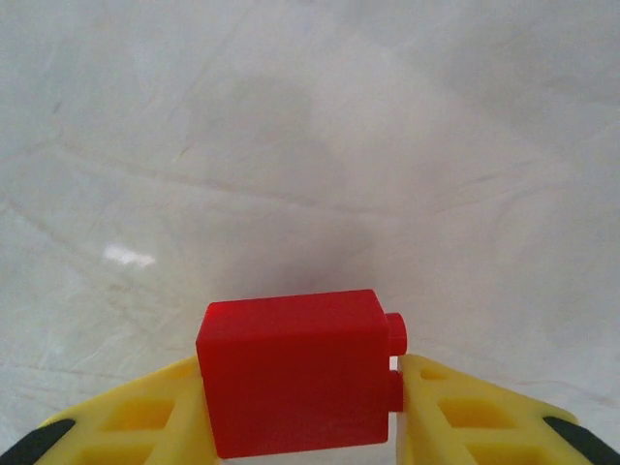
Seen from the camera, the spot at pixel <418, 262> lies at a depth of 110 mm.
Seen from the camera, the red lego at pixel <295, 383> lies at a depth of 76 mm.
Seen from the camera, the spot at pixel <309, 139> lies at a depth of 97 mm.
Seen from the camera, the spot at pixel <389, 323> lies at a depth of 83 mm.
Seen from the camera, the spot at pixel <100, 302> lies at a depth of 101 mm.
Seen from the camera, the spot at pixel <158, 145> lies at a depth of 92 mm.
